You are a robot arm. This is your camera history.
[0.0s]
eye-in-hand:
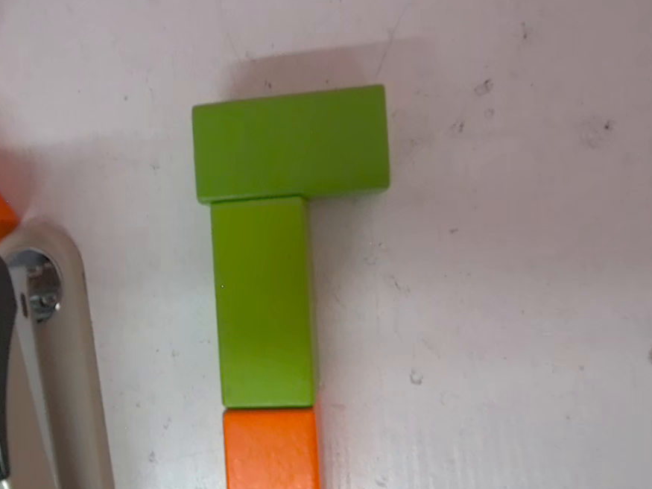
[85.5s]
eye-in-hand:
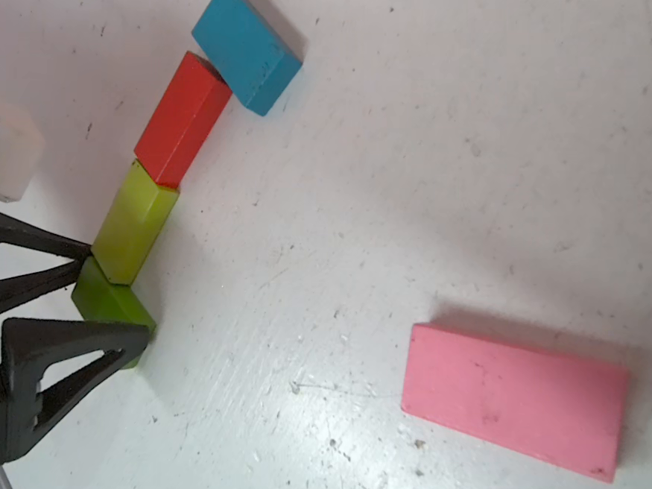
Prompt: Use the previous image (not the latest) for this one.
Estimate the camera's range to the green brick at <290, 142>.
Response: 16 centimetres

